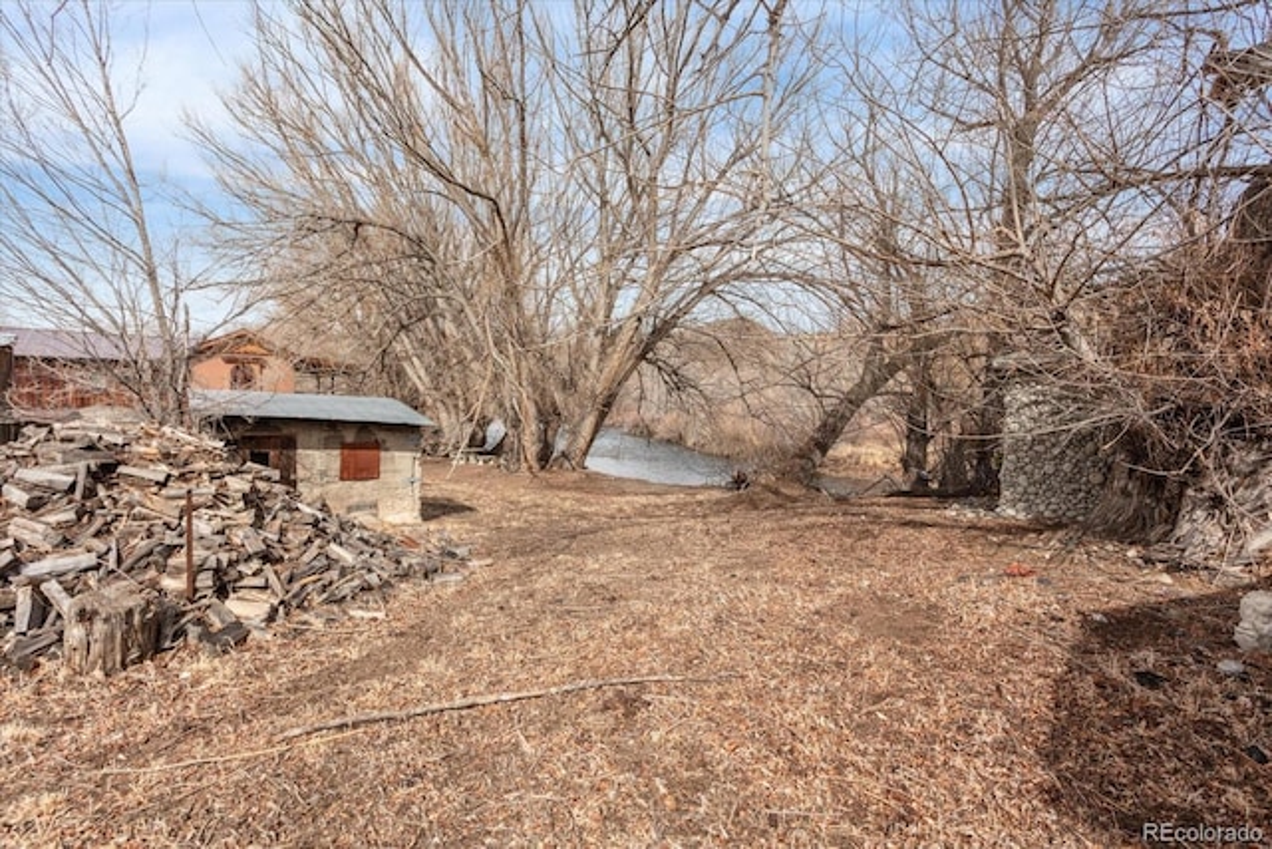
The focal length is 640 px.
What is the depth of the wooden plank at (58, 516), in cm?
543.0
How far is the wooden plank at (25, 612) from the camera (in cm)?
445.3
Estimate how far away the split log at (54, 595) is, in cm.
464.5
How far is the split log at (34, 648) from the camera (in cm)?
428.9
